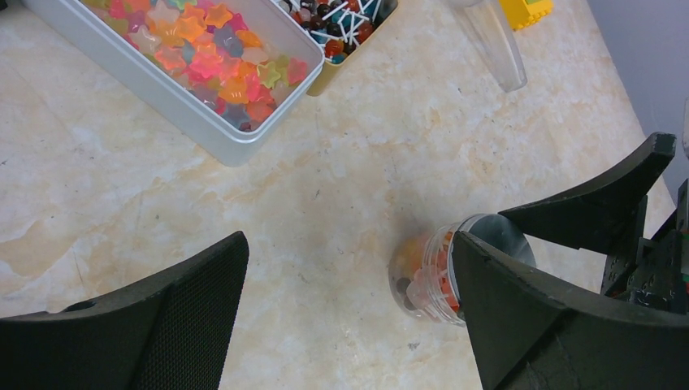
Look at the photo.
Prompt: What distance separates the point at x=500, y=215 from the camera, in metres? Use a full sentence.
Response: Relative to the camera, the point at x=500, y=215 sits at a depth of 0.271 m.

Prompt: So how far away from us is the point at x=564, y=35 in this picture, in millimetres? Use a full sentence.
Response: The camera is separated from the point at x=564, y=35 by 535 mm.

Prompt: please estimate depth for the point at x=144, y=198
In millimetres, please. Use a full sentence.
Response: The camera sees the point at x=144, y=198 at a depth of 243 mm.

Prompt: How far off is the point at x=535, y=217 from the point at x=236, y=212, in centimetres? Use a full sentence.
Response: In the real scene, the point at x=236, y=212 and the point at x=535, y=217 are separated by 22.7 cm, point to point.

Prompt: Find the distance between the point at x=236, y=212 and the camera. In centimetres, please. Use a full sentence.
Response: The distance between the lens and the point at x=236, y=212 is 26.8 cm.

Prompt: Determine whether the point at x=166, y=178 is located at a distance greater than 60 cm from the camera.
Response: No.

